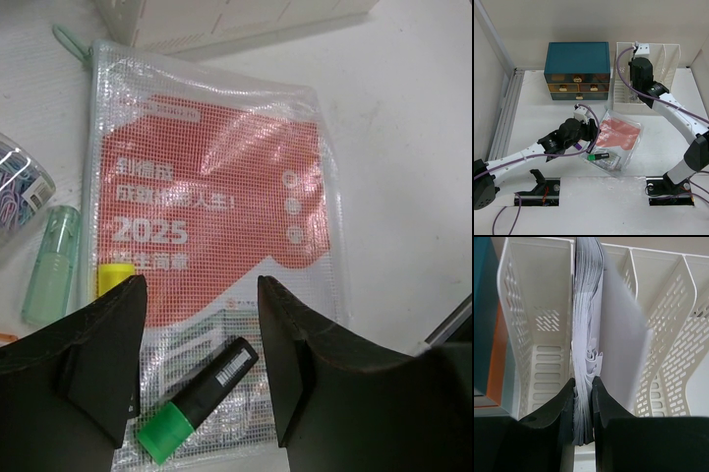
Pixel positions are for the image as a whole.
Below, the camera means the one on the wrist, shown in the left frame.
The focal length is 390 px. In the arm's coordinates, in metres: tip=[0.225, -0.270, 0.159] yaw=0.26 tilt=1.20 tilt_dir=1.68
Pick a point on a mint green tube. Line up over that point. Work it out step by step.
Mint green tube: pixel (54, 263)
Where the gripper would land: (133, 315)
Error right in the image: about -0.058 m
Error up in the image: about 0.032 m
Image right, in the arm's axes = (cos(yaw), sin(yaw)) = (cos(0.26), sin(0.26)) = (0.966, 0.257)
Image up, in the arm's axes = (-sin(yaw), cos(yaw)) = (-0.257, 0.966)
Move = error right * image right + error up * image up = -0.058 * (0.966, 0.257) + 0.032 * (-0.257, 0.966) = (-0.064, 0.016) m
Goal = tip + move = (0.225, -0.270) + (-0.064, 0.016) = (0.161, -0.254) m
Distance to move = sqrt((-0.064)^2 + 0.016^2) = 0.066 m
Lined up already (within 0.02 m)? 0.066 >= 0.02, so no
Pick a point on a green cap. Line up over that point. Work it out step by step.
Green cap: pixel (165, 433)
Where the gripper would land: (133, 315)
Error right in the image: about 0.023 m
Error up in the image: about -0.077 m
Image right, in the arm's axes = (cos(yaw), sin(yaw)) = (cos(0.26), sin(0.26)) = (0.966, 0.257)
Image up, in the arm's axes = (-sin(yaw), cos(yaw)) = (-0.257, 0.966)
Move = error right * image right + error up * image up = 0.023 * (0.966, 0.257) + (-0.077) * (-0.257, 0.966) = (0.042, -0.068) m
Goal = tip + move = (0.225, -0.270) + (0.042, -0.068) = (0.267, -0.338) m
Distance to move = sqrt(0.042^2 + (-0.068)^2) = 0.080 m
Lined up already (within 0.02 m)? 0.080 >= 0.02, so no
